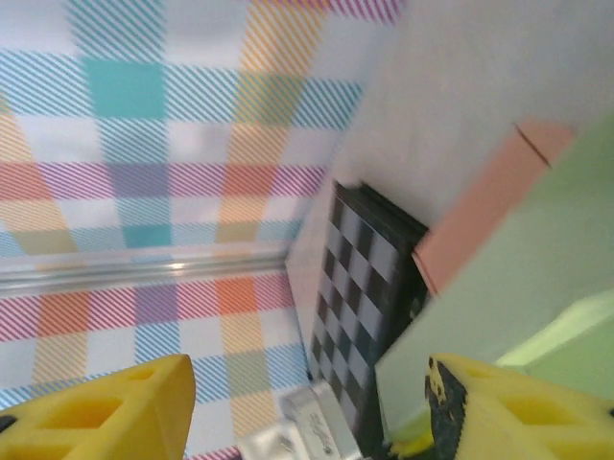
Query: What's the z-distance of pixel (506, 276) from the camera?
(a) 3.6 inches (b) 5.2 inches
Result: (b) 5.2 inches
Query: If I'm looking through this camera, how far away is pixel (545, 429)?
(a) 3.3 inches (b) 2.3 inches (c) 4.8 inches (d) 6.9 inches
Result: (b) 2.3 inches
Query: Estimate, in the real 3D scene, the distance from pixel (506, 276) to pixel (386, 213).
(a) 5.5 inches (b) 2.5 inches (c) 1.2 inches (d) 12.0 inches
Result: (d) 12.0 inches
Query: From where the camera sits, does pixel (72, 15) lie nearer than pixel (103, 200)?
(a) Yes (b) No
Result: (a) Yes
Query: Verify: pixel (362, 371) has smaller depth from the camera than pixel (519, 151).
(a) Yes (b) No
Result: (b) No
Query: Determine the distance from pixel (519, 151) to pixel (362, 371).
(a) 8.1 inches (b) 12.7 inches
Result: (b) 12.7 inches
